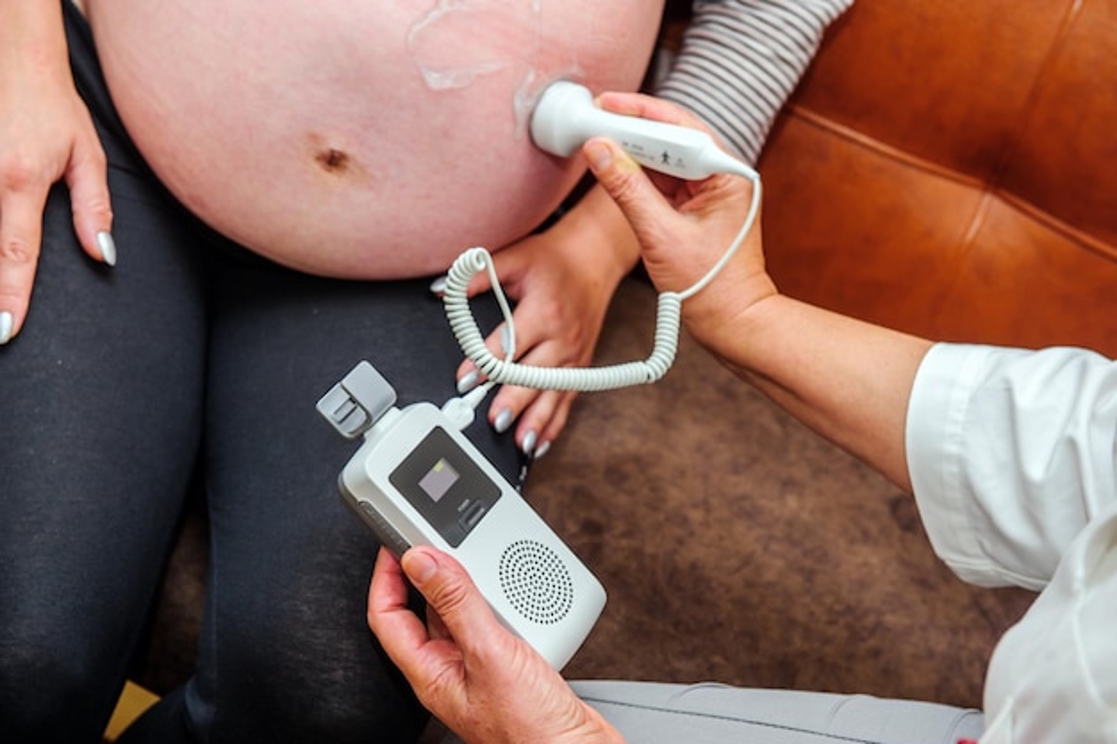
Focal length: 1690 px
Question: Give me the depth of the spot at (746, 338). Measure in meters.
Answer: 0.960 metres

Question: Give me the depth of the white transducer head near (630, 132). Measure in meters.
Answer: 0.886 metres

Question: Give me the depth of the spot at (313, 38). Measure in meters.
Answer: 0.854 metres

